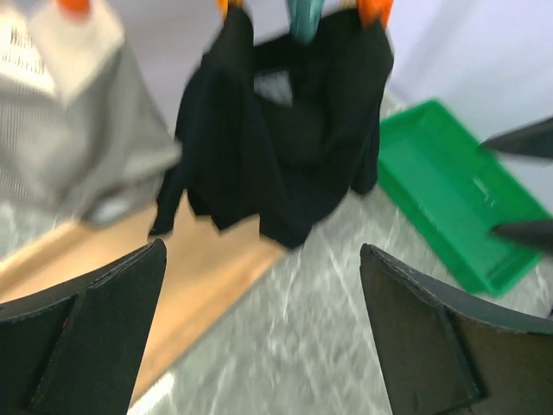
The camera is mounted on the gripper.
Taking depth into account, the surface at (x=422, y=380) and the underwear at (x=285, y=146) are 21 centimetres apart.
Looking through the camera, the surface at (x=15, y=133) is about 23 centimetres away.
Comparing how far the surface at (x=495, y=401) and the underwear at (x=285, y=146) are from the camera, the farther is the underwear at (x=285, y=146).
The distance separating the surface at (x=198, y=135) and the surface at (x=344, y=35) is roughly 12 centimetres.
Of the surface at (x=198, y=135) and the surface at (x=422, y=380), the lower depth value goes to the surface at (x=422, y=380).
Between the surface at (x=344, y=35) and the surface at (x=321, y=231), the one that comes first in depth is the surface at (x=344, y=35).
